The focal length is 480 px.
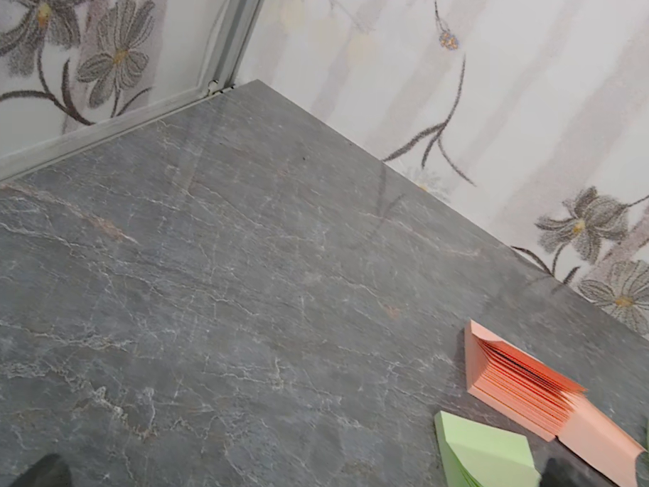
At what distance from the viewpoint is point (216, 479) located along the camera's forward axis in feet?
0.794

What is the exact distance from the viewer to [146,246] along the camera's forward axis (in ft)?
1.058

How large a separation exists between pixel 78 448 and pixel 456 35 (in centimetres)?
55.3

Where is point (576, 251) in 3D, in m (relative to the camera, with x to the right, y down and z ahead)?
(0.320, 0.007, 0.634)

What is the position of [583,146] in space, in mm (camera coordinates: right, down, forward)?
(309, -111, 589)

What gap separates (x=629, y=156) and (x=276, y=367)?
0.506m

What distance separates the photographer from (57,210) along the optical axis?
306 millimetres

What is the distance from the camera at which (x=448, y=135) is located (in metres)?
0.619

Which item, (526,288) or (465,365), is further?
(526,288)

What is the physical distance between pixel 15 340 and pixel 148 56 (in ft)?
1.090

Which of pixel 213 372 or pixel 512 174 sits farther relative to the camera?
pixel 512 174

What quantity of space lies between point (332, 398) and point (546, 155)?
1.439 ft

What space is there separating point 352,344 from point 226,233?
12.6 centimetres

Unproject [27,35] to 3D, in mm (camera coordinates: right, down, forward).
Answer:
(-219, -144, 330)

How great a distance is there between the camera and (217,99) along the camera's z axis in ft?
1.763

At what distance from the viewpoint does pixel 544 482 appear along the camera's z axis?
97 millimetres

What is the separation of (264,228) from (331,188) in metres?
0.135

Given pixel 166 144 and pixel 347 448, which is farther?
pixel 166 144

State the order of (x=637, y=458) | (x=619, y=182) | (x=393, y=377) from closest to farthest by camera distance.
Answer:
(x=393, y=377) → (x=637, y=458) → (x=619, y=182)

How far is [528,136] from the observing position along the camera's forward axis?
23.54 inches

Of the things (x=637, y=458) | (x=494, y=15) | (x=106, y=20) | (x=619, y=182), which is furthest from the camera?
(x=619, y=182)

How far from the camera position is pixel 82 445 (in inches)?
8.68

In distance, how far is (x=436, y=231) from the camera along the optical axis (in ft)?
1.857
